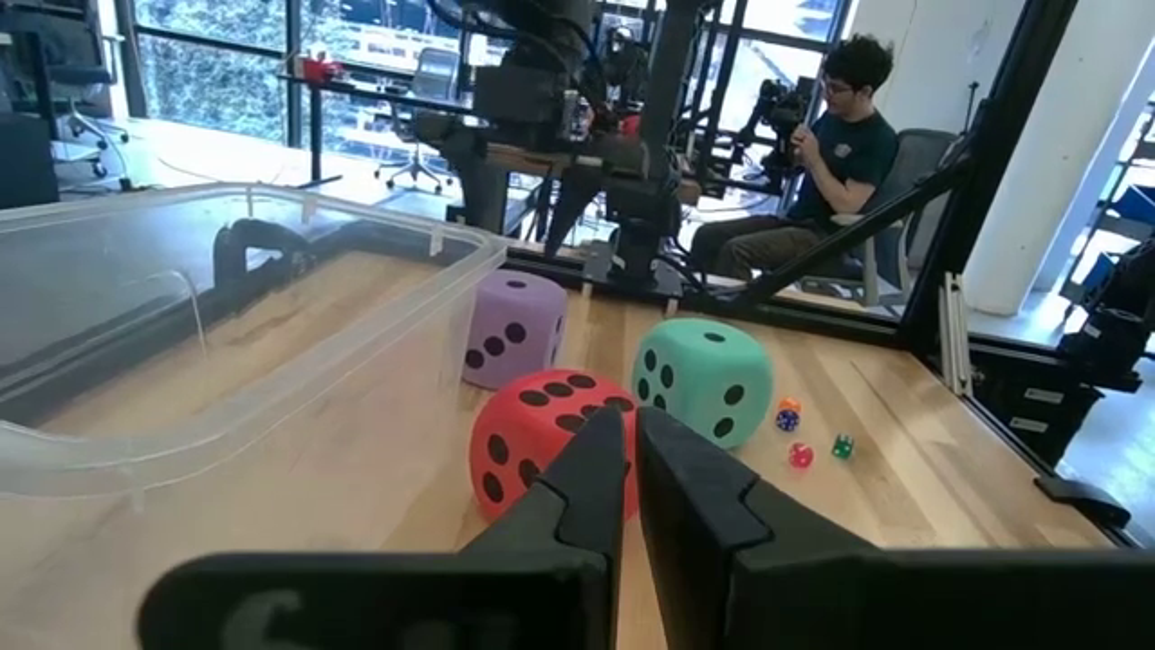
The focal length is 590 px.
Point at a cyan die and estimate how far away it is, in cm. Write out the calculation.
Pixel: (704, 372)
Edge pixels: (643, 338), (765, 408)
Apparent span = sqrt((765 - 643)^2 + (408 - 338)^2) = 141 px
Physical span ≈ 10.6 cm
Distance from the camera = focal length * physical span / apparent span = 590 * 10.6 / 141 = 44.4 cm
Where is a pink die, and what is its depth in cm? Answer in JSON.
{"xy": [518, 309], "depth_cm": 44.6}
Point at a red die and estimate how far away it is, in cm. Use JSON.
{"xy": [531, 417], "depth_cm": 30.4}
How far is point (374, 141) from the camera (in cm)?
437.4
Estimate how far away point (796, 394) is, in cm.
56.8
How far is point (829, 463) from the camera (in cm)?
46.0
